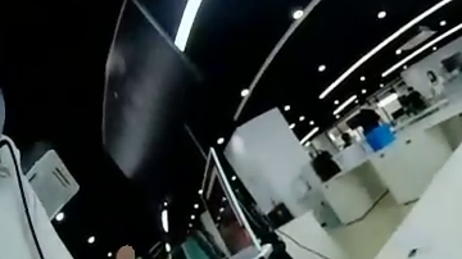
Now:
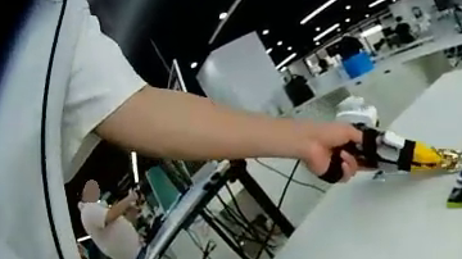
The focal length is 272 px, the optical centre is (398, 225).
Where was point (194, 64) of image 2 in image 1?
[221, 140]
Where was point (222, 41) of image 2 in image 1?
[246, 117]
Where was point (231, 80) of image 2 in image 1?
[259, 156]
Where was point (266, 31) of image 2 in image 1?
[287, 107]
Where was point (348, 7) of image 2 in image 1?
[362, 78]
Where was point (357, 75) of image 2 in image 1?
[380, 147]
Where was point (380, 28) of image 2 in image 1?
[396, 97]
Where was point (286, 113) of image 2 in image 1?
[315, 188]
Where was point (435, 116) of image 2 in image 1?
[459, 188]
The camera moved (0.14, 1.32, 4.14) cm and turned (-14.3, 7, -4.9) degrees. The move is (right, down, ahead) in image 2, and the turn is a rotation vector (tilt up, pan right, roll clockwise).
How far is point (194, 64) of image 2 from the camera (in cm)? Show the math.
Same point in image 1: (221, 140)
Lens distortion: too large to triangulate
Depth by eye ≈ 305.2 cm
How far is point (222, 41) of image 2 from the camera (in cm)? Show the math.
Same point in image 1: (246, 117)
Lens distortion: too large to triangulate
Depth by eye ≈ 311.5 cm
